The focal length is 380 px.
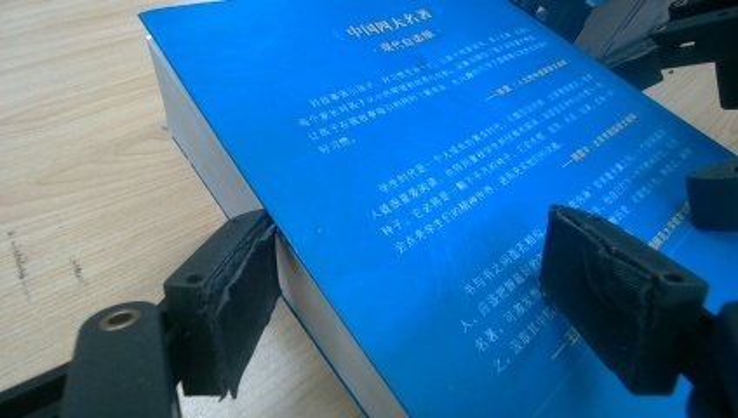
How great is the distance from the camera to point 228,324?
68mm

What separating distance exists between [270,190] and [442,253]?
4.4 centimetres

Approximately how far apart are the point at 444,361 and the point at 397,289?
1.7 cm

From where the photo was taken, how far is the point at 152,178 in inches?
8.57

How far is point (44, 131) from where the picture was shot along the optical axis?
224mm

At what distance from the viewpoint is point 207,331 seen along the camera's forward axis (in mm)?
63

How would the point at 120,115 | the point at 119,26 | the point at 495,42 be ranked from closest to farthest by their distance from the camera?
the point at 495,42, the point at 120,115, the point at 119,26

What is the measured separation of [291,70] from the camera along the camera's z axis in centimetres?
12.0

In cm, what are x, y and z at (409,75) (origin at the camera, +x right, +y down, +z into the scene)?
(1.5, -4.7, 13.2)

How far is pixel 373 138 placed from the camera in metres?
0.11

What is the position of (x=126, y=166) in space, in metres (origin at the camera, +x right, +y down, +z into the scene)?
(-0.142, -0.025, 0.219)

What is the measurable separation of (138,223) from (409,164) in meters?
0.17

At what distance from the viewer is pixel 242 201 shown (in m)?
0.10

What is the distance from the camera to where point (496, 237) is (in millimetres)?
96

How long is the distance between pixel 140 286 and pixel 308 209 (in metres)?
0.14

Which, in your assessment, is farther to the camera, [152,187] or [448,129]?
[152,187]

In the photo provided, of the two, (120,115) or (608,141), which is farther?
(120,115)

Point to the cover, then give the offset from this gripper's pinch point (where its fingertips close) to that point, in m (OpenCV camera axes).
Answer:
(418, 131), offset (0.004, -0.030, 0.000)
